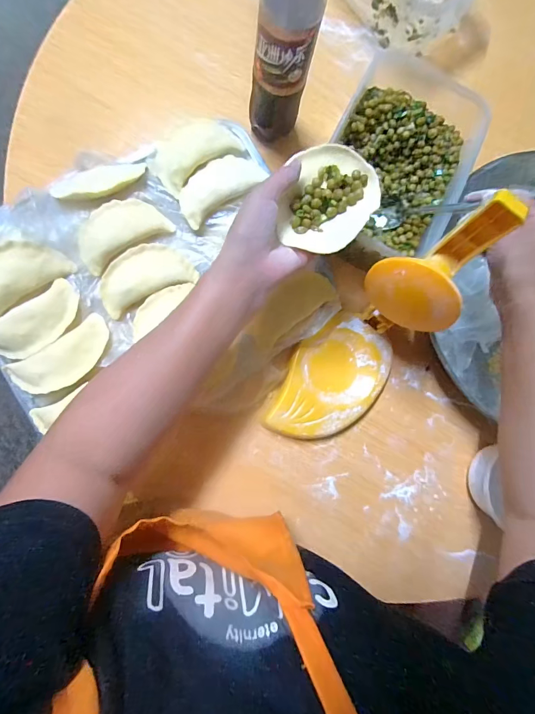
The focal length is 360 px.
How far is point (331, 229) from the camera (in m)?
0.33
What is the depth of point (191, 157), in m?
0.40
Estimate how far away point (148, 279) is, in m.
0.39
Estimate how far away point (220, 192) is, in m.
0.41
